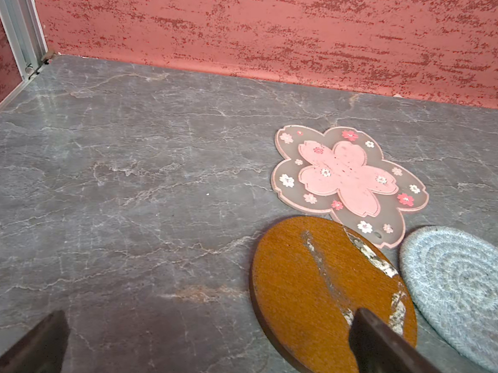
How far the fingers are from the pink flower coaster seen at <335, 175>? It's 233 mm.
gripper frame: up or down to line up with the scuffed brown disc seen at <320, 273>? Shift down.
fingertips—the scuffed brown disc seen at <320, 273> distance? About 139 mm.
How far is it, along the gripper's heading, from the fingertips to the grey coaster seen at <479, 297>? Close to 85 mm.
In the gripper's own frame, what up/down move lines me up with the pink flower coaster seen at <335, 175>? It's 53 mm down in the gripper's frame.
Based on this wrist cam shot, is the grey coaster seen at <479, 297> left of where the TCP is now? nope
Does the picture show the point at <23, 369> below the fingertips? Yep.
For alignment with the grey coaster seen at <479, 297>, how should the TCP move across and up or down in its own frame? You'd move 202 mm right and 92 mm down.
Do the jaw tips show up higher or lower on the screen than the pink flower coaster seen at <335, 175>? In the image, the jaw tips appear lower than the pink flower coaster seen at <335, 175>.
